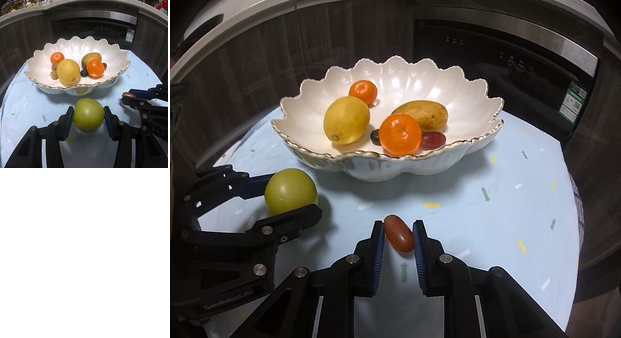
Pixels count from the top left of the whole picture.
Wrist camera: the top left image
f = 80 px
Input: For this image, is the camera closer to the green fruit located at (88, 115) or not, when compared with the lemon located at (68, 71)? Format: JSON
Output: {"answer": true}
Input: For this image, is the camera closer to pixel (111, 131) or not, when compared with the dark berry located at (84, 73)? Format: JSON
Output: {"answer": true}
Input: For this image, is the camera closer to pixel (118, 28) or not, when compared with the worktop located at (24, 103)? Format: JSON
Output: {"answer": false}
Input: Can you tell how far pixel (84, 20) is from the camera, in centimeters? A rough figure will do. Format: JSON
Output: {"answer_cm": 38}
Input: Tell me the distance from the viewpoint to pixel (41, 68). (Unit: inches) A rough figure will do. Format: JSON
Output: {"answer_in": 8}
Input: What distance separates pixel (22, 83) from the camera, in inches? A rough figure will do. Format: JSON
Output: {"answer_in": 8}
